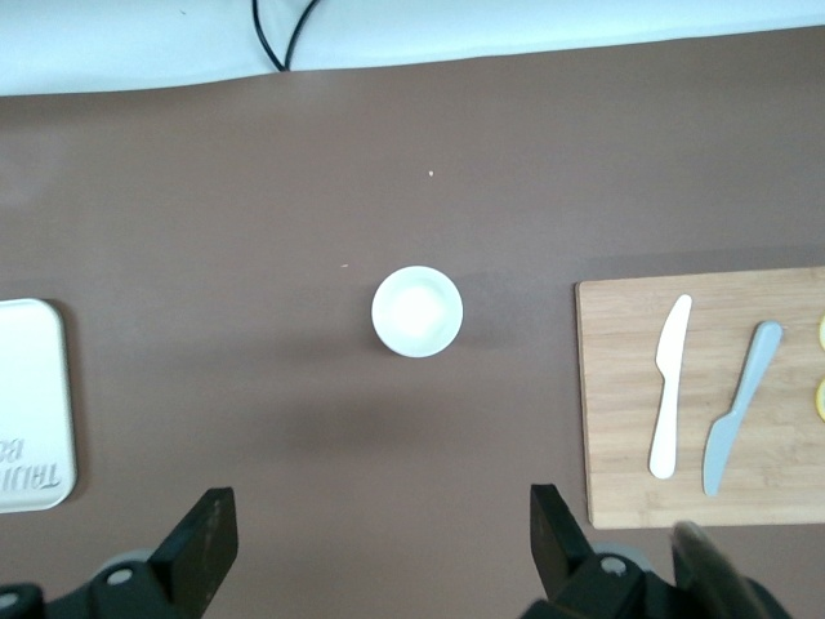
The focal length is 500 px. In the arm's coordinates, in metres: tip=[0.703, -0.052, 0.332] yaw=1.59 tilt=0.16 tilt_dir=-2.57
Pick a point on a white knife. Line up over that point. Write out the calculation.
White knife: at (672, 341)
Going straight down, the gripper lands at: (429, 377)
Offset right in the picture ≈ 0.232 m
Offset up in the picture ≈ 0.036 m
Picture right, in the arm's axes = (cos(yaw), sin(yaw)) = (cos(1.59), sin(1.59)) = (-0.019, 1.000)
Picture up, in the arm's axes = (-sin(yaw), cos(yaw)) = (-1.000, -0.019)
Move = offset right × picture right + offset up × picture up = 0.232 × (-0.019, 1.000) + 0.036 × (-1.000, -0.019) = (-0.040, 0.231) m
New position = tip + move = (0.703, -0.052) + (-0.040, 0.231) = (0.663, 0.179) m
Distance to move = √((-0.040)² + 0.231²) = 0.234 m
Lined up already (within 0.02 m)? 0.234 ≥ 0.02, so no
